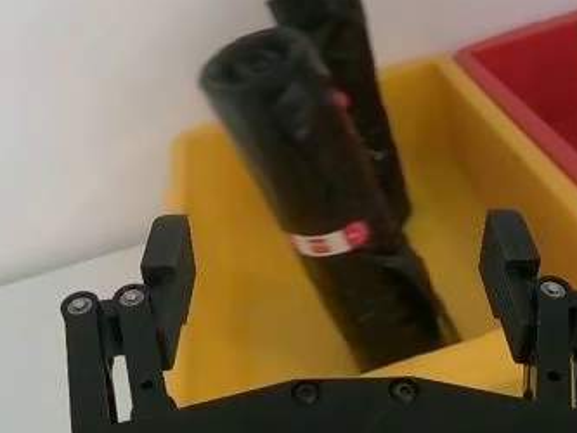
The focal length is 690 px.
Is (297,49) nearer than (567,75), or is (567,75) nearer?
(297,49)

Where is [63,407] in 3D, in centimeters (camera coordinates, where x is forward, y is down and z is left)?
(34.9, 9.3, 11.0)

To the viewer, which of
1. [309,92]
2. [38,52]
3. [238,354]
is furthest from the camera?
[38,52]

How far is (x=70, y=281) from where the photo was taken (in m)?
0.436

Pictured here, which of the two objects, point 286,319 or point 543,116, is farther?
point 543,116

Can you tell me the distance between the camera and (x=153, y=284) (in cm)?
16.4

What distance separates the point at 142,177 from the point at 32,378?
0.135 metres

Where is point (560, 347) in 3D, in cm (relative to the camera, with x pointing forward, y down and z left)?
(14.2, 2.7, -5.6)

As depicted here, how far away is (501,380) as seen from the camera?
0.225m

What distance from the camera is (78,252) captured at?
453 mm

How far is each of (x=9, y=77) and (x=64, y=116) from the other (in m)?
0.038

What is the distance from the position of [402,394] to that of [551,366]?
0.040 metres

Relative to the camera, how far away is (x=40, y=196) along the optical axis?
43.2 centimetres

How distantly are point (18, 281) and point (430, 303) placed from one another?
28.4 cm

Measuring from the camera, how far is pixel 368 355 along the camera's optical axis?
0.944ft

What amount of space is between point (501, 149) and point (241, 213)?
0.542ft

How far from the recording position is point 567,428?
0.111 meters

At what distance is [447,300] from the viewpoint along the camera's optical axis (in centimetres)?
33.2

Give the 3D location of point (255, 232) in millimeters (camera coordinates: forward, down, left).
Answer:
(412, 9, 19)

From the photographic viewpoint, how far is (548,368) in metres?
0.140

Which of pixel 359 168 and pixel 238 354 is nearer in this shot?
pixel 359 168

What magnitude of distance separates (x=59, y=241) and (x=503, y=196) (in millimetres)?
279

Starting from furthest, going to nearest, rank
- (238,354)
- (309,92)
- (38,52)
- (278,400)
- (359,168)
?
1. (38,52)
2. (238,354)
3. (359,168)
4. (309,92)
5. (278,400)
